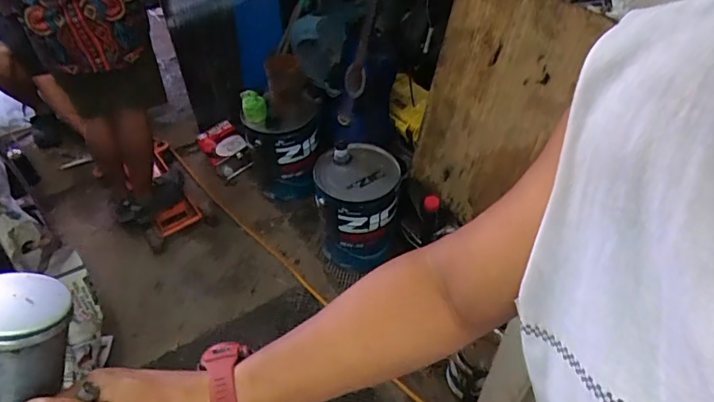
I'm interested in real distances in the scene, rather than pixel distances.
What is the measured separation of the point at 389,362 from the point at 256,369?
0.113 meters

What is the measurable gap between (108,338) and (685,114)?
70.61 inches

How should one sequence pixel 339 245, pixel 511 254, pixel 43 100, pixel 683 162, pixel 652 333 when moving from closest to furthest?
1. pixel 683 162
2. pixel 652 333
3. pixel 511 254
4. pixel 339 245
5. pixel 43 100

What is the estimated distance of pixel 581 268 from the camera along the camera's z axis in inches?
11.23

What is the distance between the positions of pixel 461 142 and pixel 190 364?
3.911 feet

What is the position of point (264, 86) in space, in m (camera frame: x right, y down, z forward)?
(-0.417, -0.514, 2.188)

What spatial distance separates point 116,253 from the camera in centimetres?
191.2

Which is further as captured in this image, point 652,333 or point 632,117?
point 652,333

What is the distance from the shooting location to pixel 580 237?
280 mm

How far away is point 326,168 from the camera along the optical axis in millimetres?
1652

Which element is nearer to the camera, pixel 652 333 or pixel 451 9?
pixel 652 333

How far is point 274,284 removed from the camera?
1754 millimetres

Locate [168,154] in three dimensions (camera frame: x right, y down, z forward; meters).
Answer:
(-0.829, -0.204, 2.134)

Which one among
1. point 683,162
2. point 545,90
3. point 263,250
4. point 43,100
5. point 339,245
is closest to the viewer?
point 683,162

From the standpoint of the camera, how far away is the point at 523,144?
1460 mm

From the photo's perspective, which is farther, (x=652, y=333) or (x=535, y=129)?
(x=535, y=129)

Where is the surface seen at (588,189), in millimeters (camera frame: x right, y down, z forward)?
(127, -6, 266)

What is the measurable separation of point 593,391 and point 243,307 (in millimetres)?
1536

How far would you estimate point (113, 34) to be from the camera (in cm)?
136.0

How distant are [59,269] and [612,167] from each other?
5.086 ft

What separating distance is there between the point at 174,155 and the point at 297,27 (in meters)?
0.819

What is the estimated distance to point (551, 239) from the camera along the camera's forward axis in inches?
11.75

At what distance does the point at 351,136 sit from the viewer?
186.2cm
